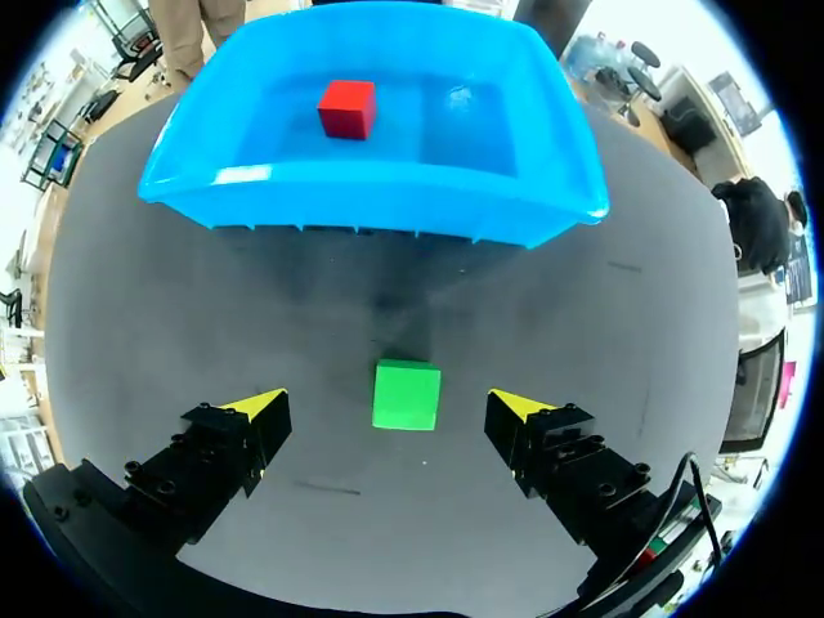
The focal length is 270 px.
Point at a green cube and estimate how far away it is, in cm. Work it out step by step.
Pixel: (406, 393)
Endpoints: (373, 393), (440, 398)
Apparent size = √((440 - 373)² + (398 - 393)²) = 67 px
True size ≈ 3.0 cm
Distance = focal length × true size / apparent size = 270 × 3.0 / 67 = 12.1 cm
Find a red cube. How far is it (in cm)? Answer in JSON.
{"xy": [346, 107], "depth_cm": 12.9}
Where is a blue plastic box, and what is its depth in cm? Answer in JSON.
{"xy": [372, 206], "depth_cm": 11.9}
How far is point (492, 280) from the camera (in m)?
0.15
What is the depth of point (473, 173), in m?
0.08
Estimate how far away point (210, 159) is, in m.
0.13
